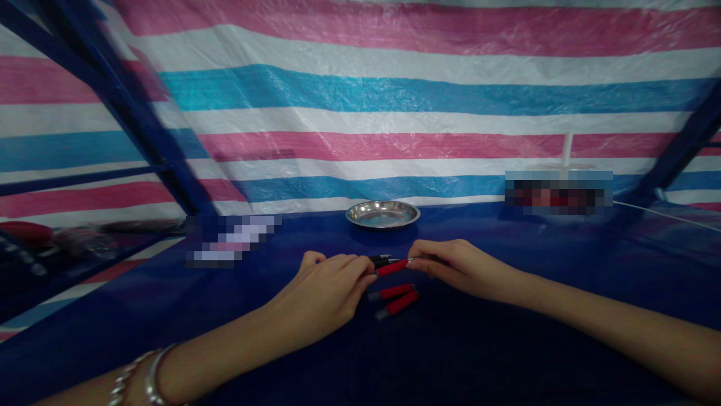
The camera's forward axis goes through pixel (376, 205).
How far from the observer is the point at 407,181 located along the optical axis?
466 mm

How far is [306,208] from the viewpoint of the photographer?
19.50 inches

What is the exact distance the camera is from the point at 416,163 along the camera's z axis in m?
0.438

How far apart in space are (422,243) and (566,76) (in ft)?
1.939

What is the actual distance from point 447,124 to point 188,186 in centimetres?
60.0

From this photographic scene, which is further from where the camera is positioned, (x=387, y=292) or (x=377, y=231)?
(x=377, y=231)

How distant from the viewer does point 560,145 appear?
467 mm

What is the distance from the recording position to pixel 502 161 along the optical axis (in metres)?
0.469

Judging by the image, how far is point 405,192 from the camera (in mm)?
484

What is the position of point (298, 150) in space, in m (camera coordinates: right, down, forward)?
(-0.170, -0.161, 0.402)

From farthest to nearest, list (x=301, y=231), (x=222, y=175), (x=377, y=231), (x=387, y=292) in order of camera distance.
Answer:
(x=301, y=231) > (x=222, y=175) > (x=377, y=231) > (x=387, y=292)

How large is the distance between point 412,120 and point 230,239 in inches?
21.52

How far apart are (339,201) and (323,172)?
10.8 cm

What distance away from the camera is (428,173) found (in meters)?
0.456

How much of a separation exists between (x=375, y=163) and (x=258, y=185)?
292 millimetres

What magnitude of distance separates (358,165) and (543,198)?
64.8cm

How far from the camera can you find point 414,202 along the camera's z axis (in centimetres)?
50.3

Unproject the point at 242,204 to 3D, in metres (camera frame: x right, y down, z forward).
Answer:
(-0.326, -0.002, 0.449)

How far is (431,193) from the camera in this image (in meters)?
0.480

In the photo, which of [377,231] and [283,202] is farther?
[283,202]

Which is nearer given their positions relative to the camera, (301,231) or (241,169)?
(241,169)

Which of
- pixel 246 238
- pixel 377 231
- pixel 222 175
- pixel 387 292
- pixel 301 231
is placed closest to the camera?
pixel 387 292

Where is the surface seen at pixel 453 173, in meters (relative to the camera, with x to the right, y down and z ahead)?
(0.197, -0.108, 0.465)
